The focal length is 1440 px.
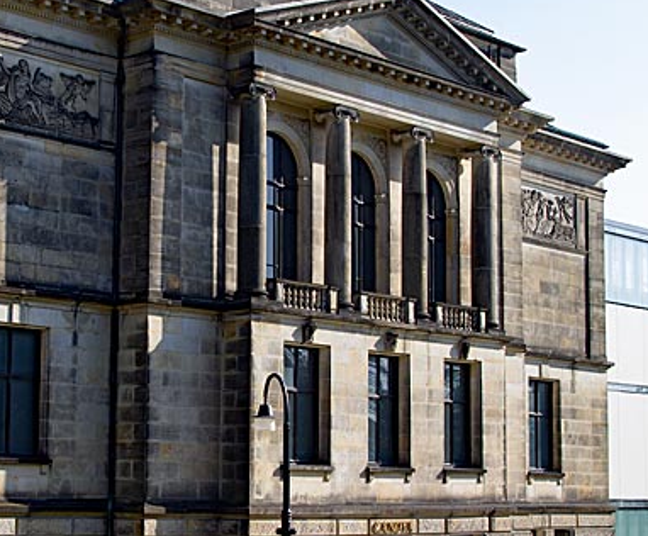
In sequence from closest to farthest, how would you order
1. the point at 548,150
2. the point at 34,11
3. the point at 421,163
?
the point at 34,11 → the point at 421,163 → the point at 548,150

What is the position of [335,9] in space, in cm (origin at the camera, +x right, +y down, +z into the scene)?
(30, -718, 4027)

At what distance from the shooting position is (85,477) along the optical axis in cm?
3573

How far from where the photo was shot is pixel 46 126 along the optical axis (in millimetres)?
35963

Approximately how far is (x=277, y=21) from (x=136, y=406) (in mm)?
11000

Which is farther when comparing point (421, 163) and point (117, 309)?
point (421, 163)

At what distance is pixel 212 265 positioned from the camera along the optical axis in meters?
37.7

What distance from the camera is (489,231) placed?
150 feet

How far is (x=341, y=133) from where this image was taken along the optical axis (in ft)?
133

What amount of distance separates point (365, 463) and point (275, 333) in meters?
5.11

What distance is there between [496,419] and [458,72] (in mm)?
10870

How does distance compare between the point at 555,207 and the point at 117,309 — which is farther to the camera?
the point at 555,207

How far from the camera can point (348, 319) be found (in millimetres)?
39886

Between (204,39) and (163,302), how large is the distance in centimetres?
728

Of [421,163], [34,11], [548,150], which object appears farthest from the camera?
[548,150]

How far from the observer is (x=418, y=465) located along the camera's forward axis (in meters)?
42.1

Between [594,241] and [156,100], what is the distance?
23.4 metres

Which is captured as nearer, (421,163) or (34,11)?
(34,11)

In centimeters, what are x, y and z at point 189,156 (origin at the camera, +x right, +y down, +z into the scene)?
(-353, -291, 3763)

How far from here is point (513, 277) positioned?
156 ft

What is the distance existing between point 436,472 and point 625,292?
23.1 m

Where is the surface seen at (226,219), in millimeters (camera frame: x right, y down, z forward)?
(-2581, -1280, 37996)

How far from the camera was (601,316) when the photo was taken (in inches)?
2156
